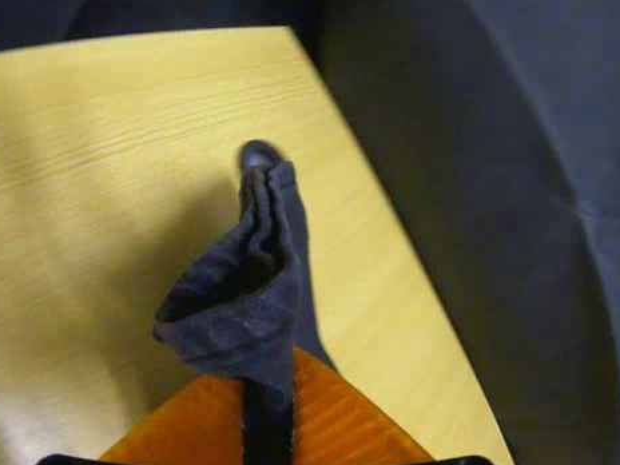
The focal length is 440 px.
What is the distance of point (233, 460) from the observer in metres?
0.09

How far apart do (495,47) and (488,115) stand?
0.08 meters

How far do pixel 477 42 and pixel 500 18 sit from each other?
0.120 ft

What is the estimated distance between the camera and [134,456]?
0.09 m

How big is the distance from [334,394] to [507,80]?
36.2 centimetres

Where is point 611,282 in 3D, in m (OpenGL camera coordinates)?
(0.317, -0.070, -0.368)

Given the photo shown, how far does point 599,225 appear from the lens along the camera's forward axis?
1.168ft

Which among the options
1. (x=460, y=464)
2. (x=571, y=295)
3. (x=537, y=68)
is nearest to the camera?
(x=460, y=464)

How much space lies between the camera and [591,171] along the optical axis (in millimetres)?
343

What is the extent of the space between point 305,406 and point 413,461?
40mm

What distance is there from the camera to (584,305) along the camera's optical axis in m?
0.40

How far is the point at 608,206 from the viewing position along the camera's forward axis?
0.34 metres

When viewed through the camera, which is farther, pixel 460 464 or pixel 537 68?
pixel 537 68

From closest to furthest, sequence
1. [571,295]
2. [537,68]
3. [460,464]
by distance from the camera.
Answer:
[460,464] < [537,68] < [571,295]

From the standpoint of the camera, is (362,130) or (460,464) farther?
(362,130)

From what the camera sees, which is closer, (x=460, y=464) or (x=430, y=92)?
(x=460, y=464)

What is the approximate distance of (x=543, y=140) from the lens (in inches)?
14.21

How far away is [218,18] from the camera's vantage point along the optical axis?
1.600 ft

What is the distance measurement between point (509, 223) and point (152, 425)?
1.330 feet

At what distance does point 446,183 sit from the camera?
436 millimetres

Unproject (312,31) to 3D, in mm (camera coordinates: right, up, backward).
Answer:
(6, 255, -432)

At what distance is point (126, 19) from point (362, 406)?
670mm

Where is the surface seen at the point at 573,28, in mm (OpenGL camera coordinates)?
(242, 195, -288)
